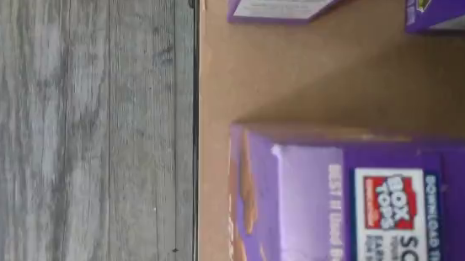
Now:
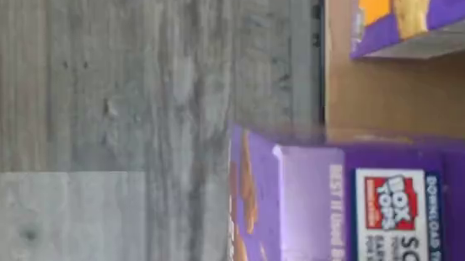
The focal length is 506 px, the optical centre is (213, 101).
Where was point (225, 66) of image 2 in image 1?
[98, 36]
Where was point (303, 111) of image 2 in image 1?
[189, 89]
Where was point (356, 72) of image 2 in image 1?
[232, 38]
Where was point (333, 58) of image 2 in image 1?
[206, 20]
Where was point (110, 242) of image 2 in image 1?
out of view
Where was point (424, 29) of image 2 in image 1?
out of view
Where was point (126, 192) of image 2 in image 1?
out of view
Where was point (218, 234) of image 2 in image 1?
[87, 232]
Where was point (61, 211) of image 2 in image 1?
out of view
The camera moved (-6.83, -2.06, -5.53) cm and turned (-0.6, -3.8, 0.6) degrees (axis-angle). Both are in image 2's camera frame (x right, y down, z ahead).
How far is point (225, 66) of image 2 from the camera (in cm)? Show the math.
In image 1: (98, 36)
Lens distortion: small
With the camera's turn undone = (98, 36) rotated by (0.6, 3.8, -0.6) degrees = (132, 32)
Shift in x = 132 - 225 = -93 px
Pixels from centre = 132 - 213 = -81 px
Depth = (focal length * move right - pixels from centre * move ahead) / shift = (506 * (-6.83) - (-81) * (-5.53)) / (-93) = (-3455.98 - 447.93) / (-93) = -3903.91 / (-93) = 42.0 cm
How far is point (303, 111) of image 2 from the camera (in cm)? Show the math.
In image 1: (189, 89)
Lens distortion: small
With the camera's turn undone = (189, 89) rotated by (0.6, 3.8, -0.6) degrees = (222, 84)
Shift in x = 222 - 303 = -81 px
Pixels from centre = 222 - 213 = 9 px
Depth = (focal length * move right - pixels from centre * move ahead) / shift = (506 * (-6.83) - 9 * (-5.53)) / (-81) = (-3455.98 - (-49.77)) / (-81) = -3406.21 / (-81) = 42.1 cm
